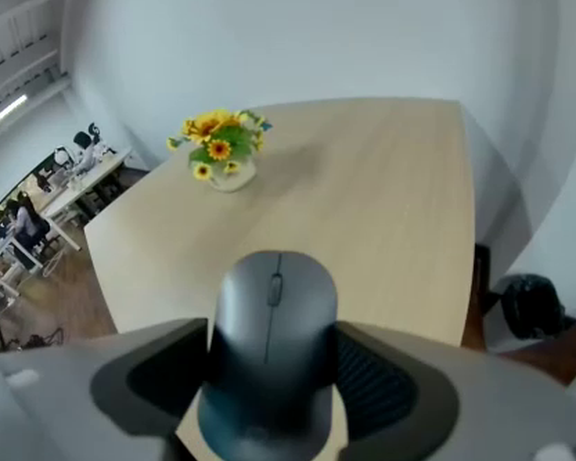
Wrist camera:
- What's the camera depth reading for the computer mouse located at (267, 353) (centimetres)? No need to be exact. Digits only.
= 7
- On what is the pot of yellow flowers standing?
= On the light wooden table.
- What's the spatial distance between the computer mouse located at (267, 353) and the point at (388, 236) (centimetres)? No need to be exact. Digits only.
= 25
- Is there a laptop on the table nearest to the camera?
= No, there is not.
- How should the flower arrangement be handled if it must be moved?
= Grasp it gently by its pot and keep it upright, avoiding pressure on the petals.
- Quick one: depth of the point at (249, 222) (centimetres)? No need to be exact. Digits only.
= 37
